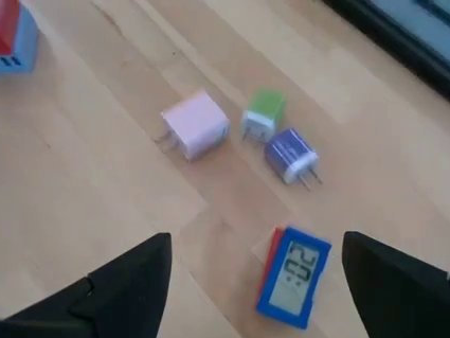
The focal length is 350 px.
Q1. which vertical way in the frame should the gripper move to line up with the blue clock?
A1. Down.

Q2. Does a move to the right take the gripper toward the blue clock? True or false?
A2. True.

